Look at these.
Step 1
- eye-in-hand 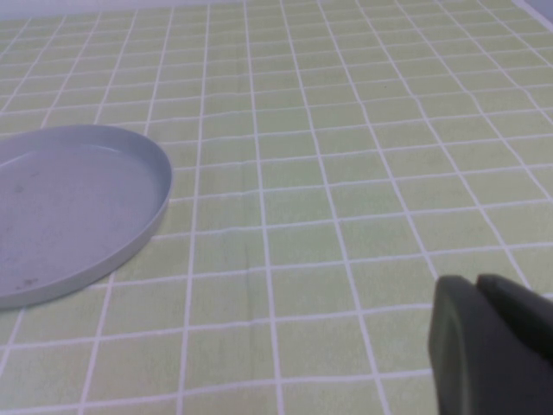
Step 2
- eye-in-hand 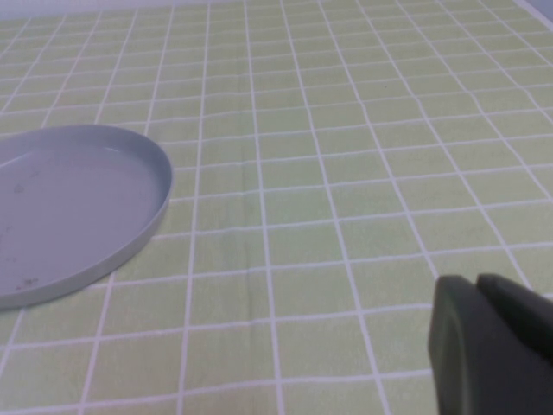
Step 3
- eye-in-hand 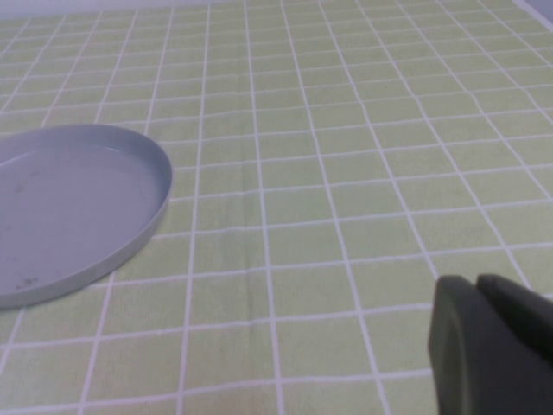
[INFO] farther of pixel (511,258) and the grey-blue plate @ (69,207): The grey-blue plate @ (69,207).
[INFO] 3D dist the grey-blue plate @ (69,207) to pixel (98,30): 13.1 inches.
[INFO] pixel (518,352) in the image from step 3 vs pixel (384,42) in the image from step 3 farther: Pixel (384,42) in the image from step 3.
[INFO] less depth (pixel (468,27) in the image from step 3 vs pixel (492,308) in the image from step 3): Pixel (492,308) in the image from step 3.
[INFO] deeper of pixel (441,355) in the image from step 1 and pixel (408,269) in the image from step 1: Pixel (408,269) in the image from step 1.
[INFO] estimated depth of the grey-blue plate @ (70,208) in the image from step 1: 14.2 inches.
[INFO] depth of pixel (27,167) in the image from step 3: 15.7 inches.
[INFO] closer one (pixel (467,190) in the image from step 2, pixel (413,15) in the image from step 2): Pixel (467,190) in the image from step 2.
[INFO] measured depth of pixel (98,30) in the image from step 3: 24.1 inches.
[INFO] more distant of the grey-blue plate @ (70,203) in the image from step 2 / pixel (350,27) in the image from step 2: Pixel (350,27) in the image from step 2.
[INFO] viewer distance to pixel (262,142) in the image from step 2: 16.5 inches.
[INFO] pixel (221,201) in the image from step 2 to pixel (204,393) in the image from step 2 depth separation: 4.4 inches.
